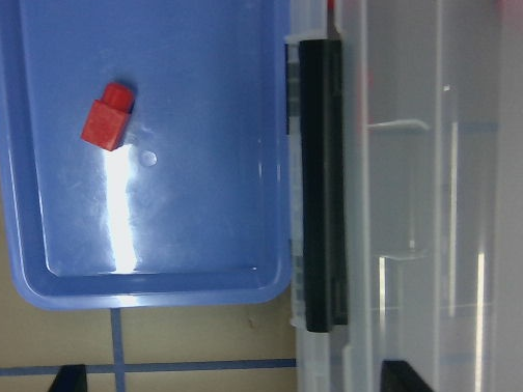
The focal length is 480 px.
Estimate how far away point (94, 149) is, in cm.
45.7
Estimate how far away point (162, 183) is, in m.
0.46
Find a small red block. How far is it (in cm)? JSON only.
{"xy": [109, 115], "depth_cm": 42.6}
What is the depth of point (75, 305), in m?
0.46
